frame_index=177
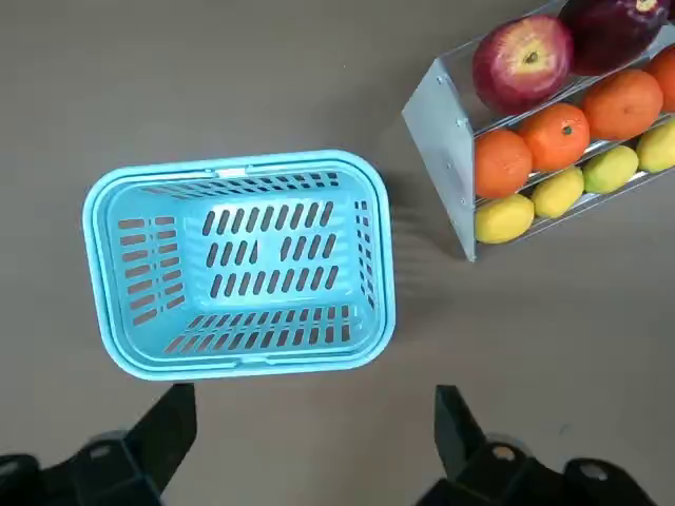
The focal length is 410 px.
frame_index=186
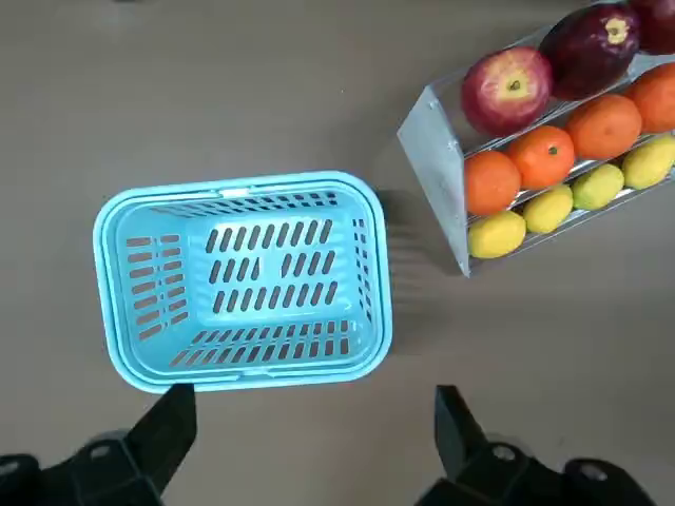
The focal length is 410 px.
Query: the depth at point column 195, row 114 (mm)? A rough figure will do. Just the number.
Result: 609
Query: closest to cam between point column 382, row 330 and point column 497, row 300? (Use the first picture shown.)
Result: point column 382, row 330
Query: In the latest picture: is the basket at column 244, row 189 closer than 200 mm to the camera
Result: no
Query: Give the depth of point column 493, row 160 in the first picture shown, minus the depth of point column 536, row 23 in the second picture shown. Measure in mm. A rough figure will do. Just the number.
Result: -160
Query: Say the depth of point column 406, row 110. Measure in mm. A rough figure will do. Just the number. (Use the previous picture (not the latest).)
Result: 549
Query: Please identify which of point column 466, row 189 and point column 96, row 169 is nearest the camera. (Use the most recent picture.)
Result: point column 466, row 189
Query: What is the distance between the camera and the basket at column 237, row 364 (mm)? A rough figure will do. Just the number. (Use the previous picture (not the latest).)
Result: 451
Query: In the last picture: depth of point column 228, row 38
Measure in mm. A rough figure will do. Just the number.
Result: 598
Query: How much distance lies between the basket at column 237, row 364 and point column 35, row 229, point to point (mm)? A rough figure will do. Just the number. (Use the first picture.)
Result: 412
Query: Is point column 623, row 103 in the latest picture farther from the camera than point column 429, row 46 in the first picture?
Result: no
